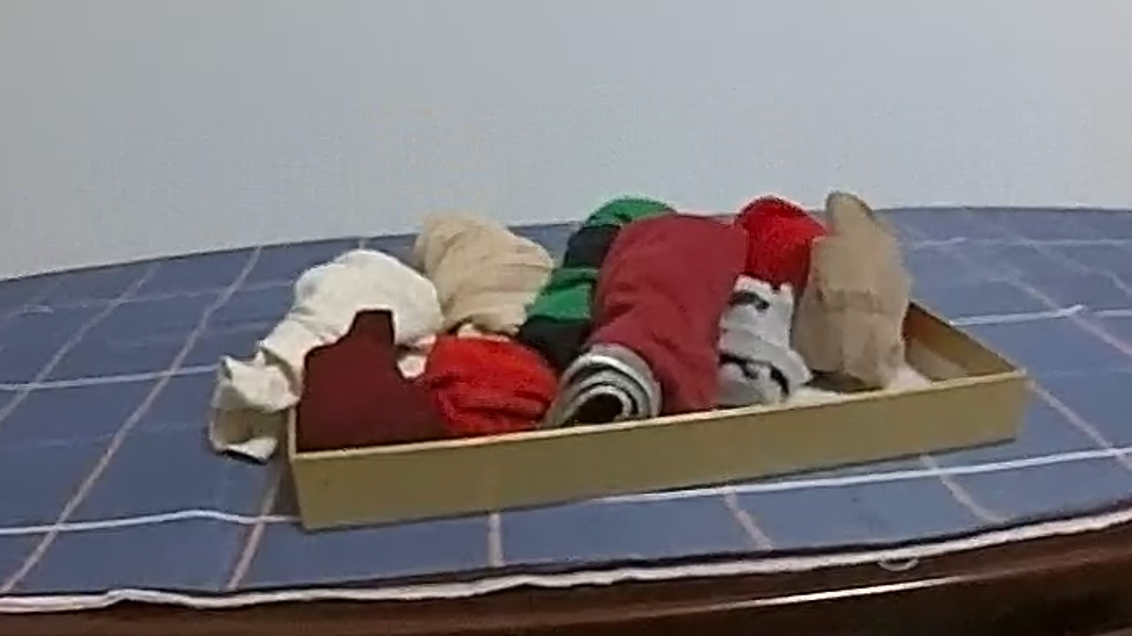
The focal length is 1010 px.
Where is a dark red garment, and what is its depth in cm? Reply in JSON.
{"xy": [669, 277], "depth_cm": 40.4}
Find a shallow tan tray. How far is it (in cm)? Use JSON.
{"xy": [969, 403], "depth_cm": 35.8}
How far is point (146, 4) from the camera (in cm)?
76.8
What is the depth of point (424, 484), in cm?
35.4
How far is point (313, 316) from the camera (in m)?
0.42
